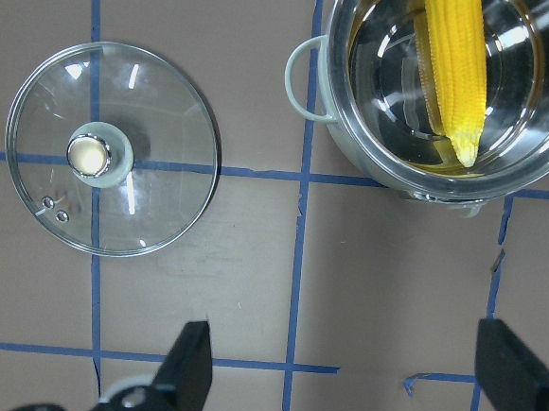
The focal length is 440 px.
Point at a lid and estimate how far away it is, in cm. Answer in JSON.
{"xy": [142, 179], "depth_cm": 50.9}
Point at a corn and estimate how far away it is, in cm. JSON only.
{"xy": [457, 77], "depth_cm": 39.9}
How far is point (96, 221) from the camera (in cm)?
51.7
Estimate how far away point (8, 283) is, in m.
0.53
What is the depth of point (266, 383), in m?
0.55
